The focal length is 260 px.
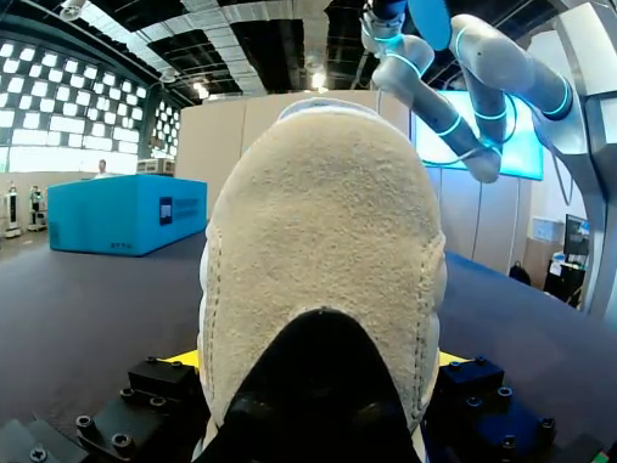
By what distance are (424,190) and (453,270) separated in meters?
0.38

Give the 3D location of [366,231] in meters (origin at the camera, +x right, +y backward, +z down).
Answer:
(0.017, -0.072, 0.000)

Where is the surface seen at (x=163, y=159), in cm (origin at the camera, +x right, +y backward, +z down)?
(-238.7, -365.9, -121.6)

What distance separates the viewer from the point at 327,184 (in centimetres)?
7.4

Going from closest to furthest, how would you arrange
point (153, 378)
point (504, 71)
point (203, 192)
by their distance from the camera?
point (153, 378)
point (504, 71)
point (203, 192)

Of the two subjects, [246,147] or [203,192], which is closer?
[203,192]

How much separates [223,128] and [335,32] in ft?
11.72

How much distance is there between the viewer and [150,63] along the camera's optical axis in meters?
3.71

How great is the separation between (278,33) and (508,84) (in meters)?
4.99

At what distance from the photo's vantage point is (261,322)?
67 mm

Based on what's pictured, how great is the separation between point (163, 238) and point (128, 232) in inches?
3.80

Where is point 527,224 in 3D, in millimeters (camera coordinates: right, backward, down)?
(2417, -2090, -133)

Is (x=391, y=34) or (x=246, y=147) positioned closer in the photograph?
(x=391, y=34)

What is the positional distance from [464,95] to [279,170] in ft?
7.07

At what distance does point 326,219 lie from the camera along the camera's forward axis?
0.07 m

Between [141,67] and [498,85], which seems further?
[141,67]

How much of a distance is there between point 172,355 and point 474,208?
261.4 centimetres

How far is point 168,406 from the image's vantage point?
6.0cm

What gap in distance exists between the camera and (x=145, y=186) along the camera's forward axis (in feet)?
1.24

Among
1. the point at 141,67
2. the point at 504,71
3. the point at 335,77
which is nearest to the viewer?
the point at 504,71

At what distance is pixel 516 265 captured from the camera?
6.242 ft

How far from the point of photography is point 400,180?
7.5cm

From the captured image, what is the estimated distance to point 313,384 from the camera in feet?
0.18
